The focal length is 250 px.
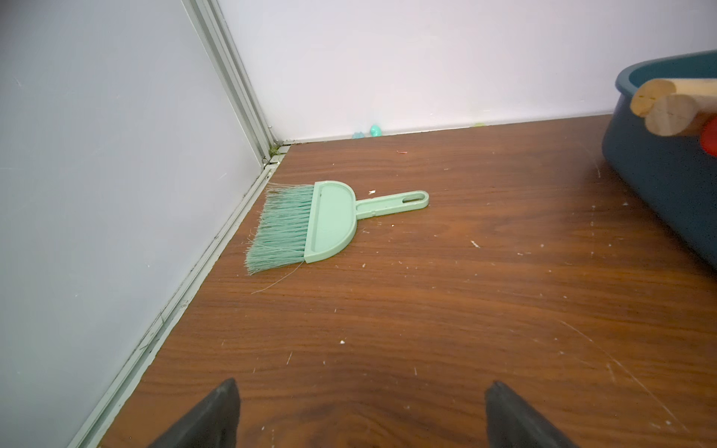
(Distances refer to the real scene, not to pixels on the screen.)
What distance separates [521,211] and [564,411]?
0.543 feet

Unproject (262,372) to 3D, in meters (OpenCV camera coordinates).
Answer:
(-0.071, 0.089, 0.187)

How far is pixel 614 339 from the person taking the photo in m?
0.163

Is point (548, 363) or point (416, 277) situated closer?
point (548, 363)

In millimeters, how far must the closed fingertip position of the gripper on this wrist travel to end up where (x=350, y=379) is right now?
87

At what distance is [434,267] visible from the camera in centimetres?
22.2

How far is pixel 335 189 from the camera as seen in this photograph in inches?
12.41

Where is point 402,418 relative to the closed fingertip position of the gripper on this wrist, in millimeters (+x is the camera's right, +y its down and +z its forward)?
(26, 49, 58)

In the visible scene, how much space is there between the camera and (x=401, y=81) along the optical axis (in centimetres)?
37.4

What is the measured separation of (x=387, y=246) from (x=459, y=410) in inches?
5.37

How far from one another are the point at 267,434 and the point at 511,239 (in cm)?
23.8

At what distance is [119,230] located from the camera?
0.245m

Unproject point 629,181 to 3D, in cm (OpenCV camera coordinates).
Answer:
(25.0, -5.5, 23.3)

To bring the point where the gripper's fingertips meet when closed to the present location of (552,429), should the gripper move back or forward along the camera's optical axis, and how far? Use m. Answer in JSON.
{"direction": "back", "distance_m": 0.026}

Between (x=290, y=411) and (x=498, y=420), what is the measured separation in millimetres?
133

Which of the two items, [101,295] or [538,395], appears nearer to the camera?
[538,395]

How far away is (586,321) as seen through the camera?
0.172 m

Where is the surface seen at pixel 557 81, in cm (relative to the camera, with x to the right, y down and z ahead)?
(26.7, -20.5, 33.9)

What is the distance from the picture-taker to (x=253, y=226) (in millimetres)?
304

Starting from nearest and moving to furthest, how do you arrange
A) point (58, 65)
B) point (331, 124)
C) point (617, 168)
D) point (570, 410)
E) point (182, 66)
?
point (570, 410), point (58, 65), point (617, 168), point (182, 66), point (331, 124)

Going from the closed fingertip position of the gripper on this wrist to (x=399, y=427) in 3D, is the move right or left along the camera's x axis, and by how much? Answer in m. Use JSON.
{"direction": "right", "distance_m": 0.024}

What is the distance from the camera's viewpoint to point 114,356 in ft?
0.767

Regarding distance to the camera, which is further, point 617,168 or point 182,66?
point 182,66

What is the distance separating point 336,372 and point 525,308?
0.144 m

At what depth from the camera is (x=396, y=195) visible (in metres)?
0.285

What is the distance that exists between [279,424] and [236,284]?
0.134 m

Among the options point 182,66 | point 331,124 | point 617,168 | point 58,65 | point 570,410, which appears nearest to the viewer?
point 570,410
